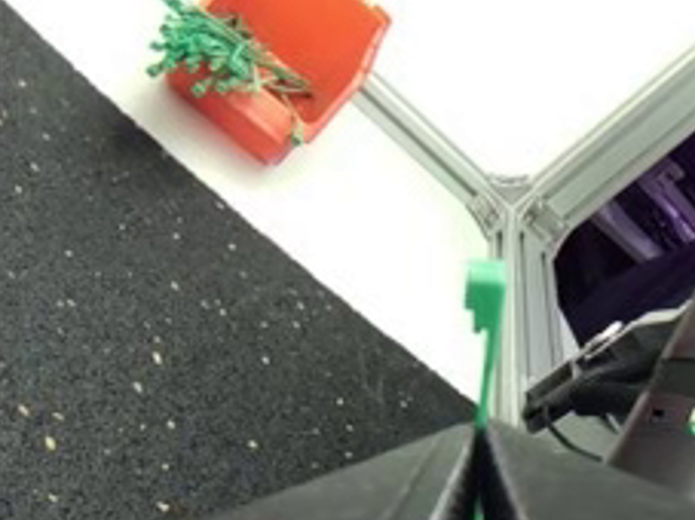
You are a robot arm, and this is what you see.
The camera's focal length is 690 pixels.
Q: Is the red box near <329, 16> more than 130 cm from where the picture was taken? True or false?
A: False
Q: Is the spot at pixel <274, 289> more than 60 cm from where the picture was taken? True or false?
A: False
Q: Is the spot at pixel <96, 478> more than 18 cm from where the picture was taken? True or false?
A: True
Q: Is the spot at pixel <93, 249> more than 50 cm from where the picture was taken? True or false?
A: False
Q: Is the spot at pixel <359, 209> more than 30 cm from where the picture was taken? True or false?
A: True
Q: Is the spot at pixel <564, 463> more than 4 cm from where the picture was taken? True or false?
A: True
